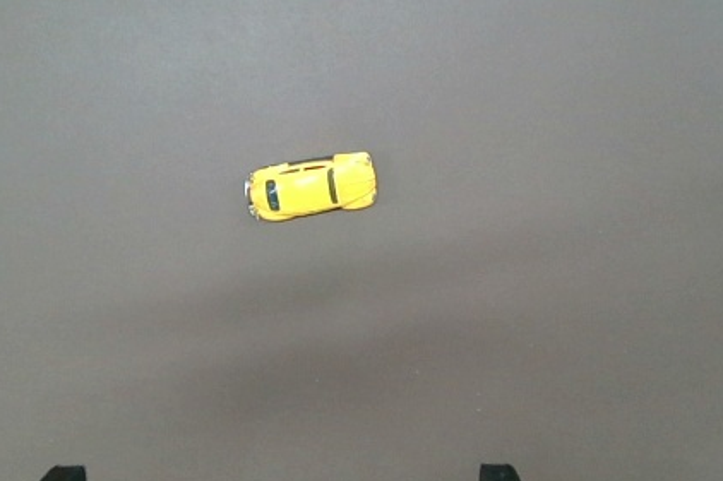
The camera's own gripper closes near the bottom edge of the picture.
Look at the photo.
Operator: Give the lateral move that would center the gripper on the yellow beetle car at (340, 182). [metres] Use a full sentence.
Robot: I need to move sideways to line up with the yellow beetle car at (340, 182), and the move is 0.020 meters to the right.
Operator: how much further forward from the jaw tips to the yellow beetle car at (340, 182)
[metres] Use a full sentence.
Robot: Depth-wise, along the approach, the yellow beetle car at (340, 182) lies in front of the fingers by 0.391 meters.
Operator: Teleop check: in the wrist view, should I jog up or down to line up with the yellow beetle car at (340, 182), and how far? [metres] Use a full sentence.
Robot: The up/down move of the end effector in its own frame that lines it up with the yellow beetle car at (340, 182) is 0.063 meters up.
